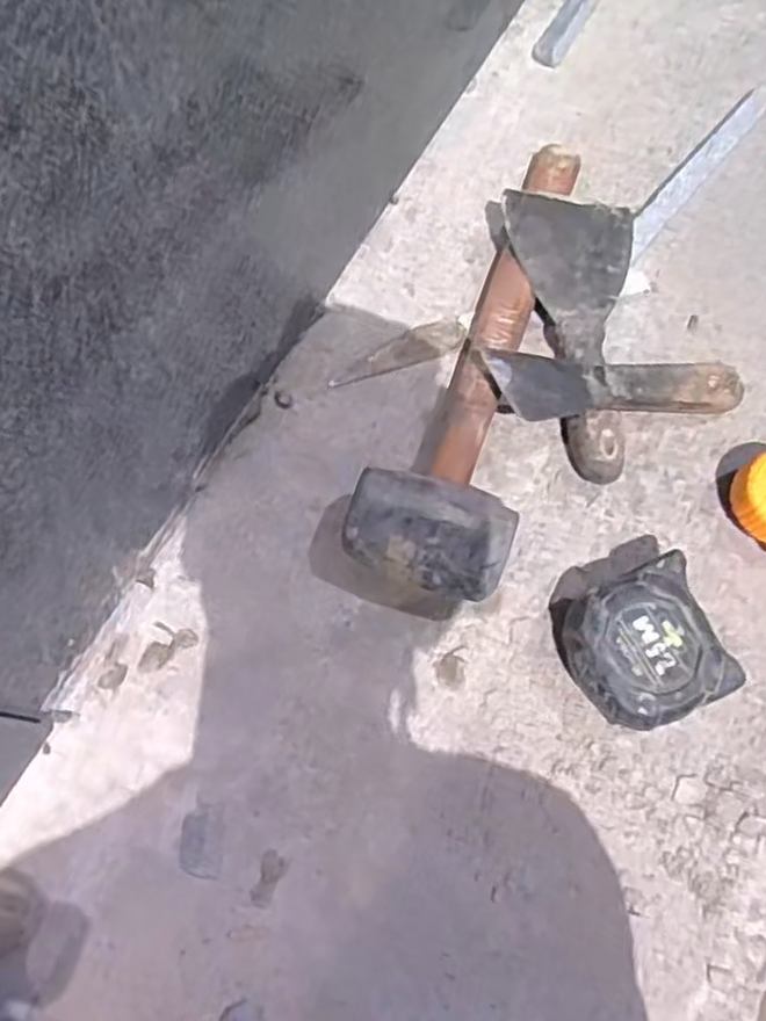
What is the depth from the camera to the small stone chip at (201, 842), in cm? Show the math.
Edge pixels: (204, 804), (199, 877)
Physical span across the line of sight ~ 4.1 cm
Span in the image = sqrt((204 - 199)**2 + (877 - 804)**2) = 73 px
Focal length ~ 810 px
Depth = focal length * physical span / span in the image = 810 * 4.1 / 73 = 45.5 cm
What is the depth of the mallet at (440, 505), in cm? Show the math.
Edge pixels: (560, 147), (411, 595)
Physical span across the line of sight ~ 30.3 cm
Span in the image = sqrt((560 - 411)**2 + (595 - 147)**2) = 472 px
Depth = focal length * physical span / span in the image = 810 * 30.3 / 472 = 52.0 cm
